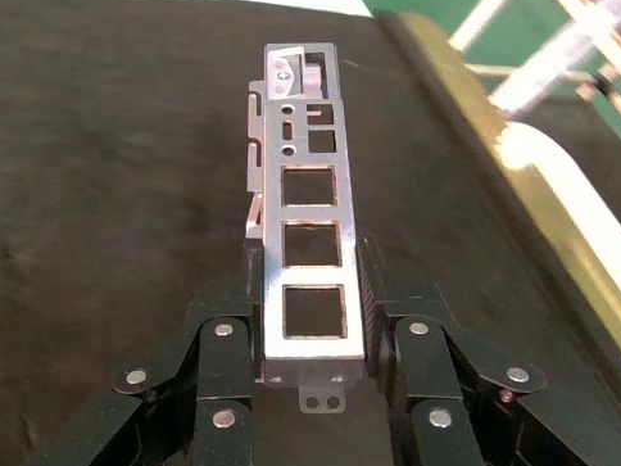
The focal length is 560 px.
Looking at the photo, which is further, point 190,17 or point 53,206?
point 190,17

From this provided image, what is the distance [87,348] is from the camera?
20.9 cm

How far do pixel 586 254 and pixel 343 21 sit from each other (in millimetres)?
244

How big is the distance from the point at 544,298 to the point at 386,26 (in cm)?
23.6

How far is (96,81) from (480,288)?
246 millimetres

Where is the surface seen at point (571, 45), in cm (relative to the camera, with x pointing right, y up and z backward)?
(23.2, 16.6, -51.6)

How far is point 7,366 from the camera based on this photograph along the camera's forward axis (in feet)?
0.63

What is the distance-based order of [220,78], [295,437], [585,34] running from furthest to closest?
[585,34] → [220,78] → [295,437]

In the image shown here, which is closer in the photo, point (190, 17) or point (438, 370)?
point (438, 370)

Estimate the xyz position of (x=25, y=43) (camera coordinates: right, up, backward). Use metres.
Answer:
(-0.142, 0.095, -0.272)

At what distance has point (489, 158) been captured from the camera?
407 millimetres

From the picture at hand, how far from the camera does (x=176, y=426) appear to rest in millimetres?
111

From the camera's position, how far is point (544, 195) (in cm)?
41.3

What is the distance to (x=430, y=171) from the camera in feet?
1.24

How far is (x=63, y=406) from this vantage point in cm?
19.3

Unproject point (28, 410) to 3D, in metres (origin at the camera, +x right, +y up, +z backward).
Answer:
(-0.099, -0.062, -0.188)

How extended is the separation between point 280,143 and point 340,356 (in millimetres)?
73

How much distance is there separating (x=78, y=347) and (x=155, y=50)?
181 millimetres

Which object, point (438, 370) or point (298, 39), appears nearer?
point (438, 370)

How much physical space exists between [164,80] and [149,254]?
112 mm

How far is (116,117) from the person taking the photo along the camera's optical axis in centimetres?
27.5

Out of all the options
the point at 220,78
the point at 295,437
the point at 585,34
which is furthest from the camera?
the point at 585,34

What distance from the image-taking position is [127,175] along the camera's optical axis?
261 mm
